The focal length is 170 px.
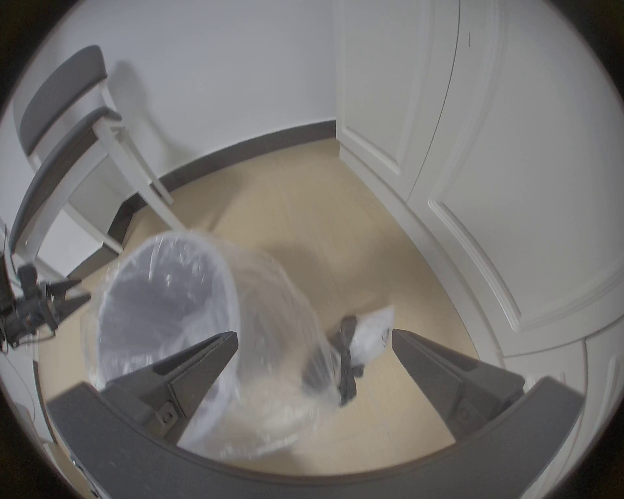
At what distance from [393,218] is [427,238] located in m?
0.13

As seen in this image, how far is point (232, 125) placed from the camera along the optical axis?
55.1 cm

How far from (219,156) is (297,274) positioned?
650 mm

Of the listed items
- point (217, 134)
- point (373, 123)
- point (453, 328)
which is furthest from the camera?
point (217, 134)

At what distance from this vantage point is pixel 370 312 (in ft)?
1.10

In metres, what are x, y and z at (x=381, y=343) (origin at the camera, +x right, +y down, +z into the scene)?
(0.114, 0.153, 0.243)

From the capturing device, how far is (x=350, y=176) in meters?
0.57

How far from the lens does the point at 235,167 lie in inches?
26.67

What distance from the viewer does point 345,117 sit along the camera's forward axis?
0.44 m

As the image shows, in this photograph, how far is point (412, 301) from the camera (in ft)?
1.10

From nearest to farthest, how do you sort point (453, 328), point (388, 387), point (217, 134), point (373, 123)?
point (388, 387)
point (453, 328)
point (373, 123)
point (217, 134)

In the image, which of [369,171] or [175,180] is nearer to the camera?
[369,171]

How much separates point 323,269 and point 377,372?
0.25 meters

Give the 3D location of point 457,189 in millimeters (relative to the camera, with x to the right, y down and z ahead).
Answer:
(244, -102, 219)

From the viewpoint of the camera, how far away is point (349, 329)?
0.855ft

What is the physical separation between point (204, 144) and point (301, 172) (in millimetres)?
443

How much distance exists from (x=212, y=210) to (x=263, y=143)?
0.38 meters

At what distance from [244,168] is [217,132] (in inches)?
7.56

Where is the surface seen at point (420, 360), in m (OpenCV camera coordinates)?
(0.051, 0.052, 0.062)

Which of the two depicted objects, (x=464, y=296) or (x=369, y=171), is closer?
(x=464, y=296)

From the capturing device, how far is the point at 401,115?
0.843 ft

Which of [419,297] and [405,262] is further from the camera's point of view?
[405,262]

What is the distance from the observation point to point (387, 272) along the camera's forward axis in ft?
1.23
